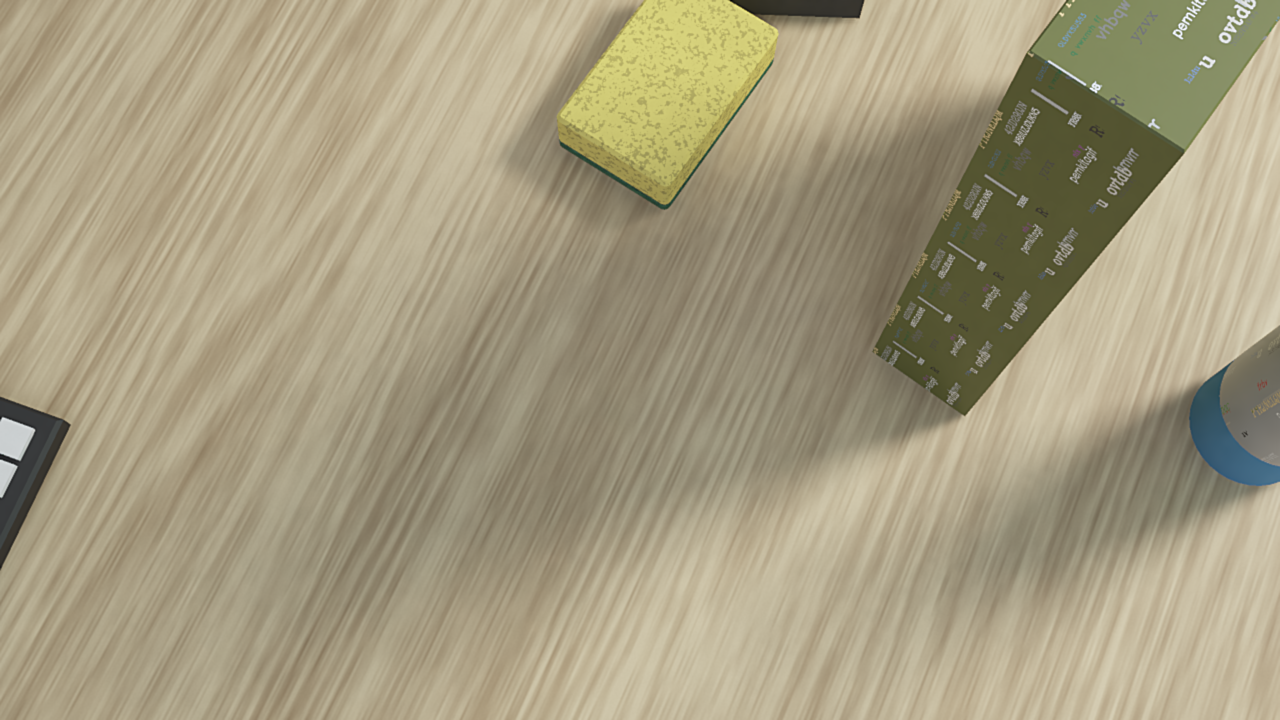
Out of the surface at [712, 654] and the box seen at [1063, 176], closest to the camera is the box seen at [1063, 176].
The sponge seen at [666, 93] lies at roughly 74.3 centimeters from the camera.
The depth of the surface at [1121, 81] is 44.3 centimeters.
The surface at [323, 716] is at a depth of 68.5 centimeters.
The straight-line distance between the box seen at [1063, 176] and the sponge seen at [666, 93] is 29.1 centimeters.
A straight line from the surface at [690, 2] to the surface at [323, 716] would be 39.4 centimeters long.
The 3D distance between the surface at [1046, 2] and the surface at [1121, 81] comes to 37.6 centimeters.
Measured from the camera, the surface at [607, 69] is 74.6 centimeters away.
